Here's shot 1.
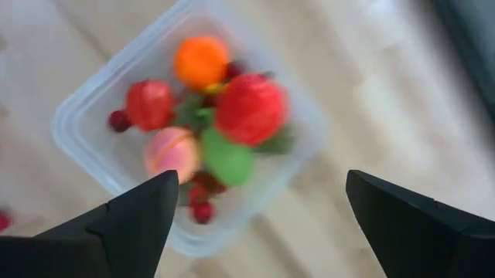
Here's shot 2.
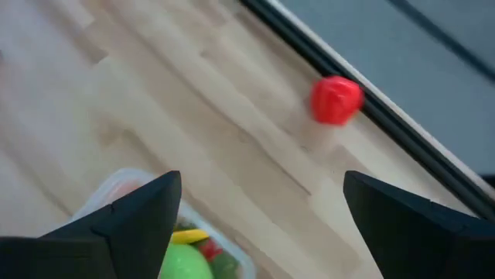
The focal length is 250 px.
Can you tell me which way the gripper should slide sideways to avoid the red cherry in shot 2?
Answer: Left
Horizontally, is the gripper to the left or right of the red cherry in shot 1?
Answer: Right
